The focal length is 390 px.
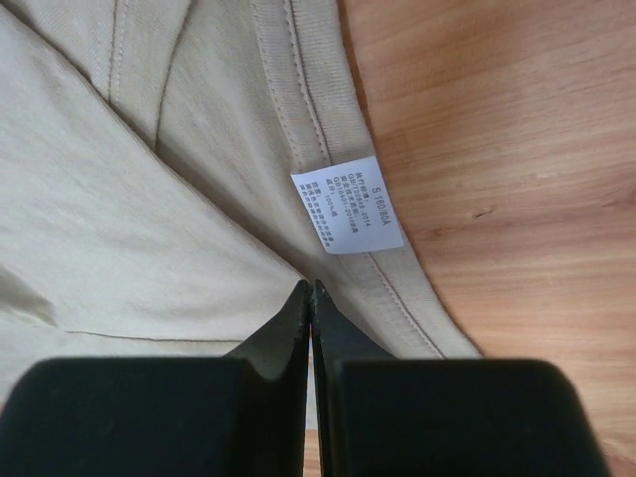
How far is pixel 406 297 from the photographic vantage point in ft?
0.489

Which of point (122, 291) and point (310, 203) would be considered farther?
point (122, 291)

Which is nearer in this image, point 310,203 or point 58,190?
point 310,203

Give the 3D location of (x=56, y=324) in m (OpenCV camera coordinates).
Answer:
(-0.173, 0.059, 0.256)

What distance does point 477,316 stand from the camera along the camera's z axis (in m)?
0.145

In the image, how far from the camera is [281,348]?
0.272 feet

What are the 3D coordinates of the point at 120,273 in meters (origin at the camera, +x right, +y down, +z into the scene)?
(-0.100, 0.019, 0.198)

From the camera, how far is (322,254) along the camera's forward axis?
5.78 inches

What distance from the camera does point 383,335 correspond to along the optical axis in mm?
166

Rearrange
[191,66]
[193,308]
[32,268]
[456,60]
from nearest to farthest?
1. [456,60]
2. [191,66]
3. [193,308]
4. [32,268]

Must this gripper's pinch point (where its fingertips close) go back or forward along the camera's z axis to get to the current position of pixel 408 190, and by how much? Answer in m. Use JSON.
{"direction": "back", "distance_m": 0.028}

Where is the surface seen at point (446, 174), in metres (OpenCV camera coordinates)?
(0.040, -0.019, 0.114)

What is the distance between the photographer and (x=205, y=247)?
0.542 ft

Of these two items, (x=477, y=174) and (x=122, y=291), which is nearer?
(x=477, y=174)

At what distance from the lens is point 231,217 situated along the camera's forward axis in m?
0.151

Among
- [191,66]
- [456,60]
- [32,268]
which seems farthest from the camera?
[32,268]

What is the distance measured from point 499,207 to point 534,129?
25 millimetres

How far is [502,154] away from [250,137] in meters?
0.076

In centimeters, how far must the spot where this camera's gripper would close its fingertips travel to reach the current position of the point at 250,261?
3.0

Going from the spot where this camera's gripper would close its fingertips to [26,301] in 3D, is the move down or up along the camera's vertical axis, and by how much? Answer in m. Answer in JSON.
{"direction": "down", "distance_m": 0.022}

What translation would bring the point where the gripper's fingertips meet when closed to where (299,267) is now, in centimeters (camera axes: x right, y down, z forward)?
(-0.5, -0.8, 0.7)

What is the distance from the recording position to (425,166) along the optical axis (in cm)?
11.5

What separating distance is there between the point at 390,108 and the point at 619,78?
0.174ft

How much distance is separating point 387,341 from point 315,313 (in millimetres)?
72

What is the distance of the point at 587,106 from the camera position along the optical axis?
0.304 ft

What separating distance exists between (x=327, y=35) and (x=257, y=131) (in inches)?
1.45

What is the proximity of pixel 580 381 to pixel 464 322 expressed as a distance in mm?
53
